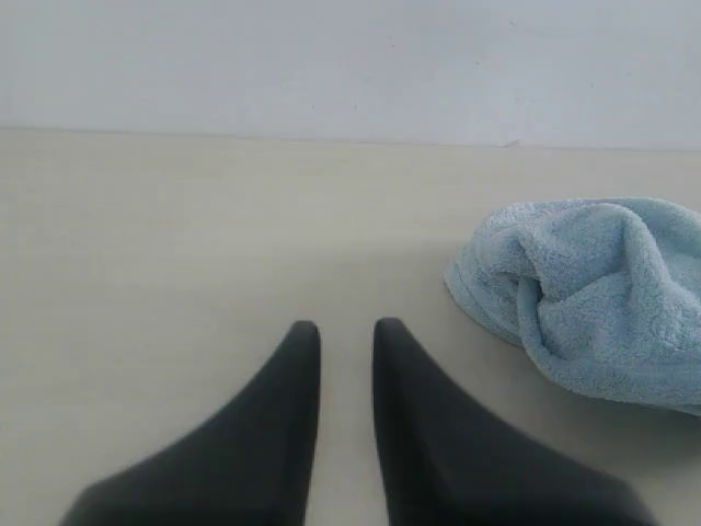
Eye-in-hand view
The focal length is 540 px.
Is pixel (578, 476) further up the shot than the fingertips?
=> No.
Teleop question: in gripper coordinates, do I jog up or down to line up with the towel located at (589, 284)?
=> Down.
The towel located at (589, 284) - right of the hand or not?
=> Yes.
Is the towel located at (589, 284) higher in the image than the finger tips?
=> Yes.
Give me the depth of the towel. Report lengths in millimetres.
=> 344 millimeters.
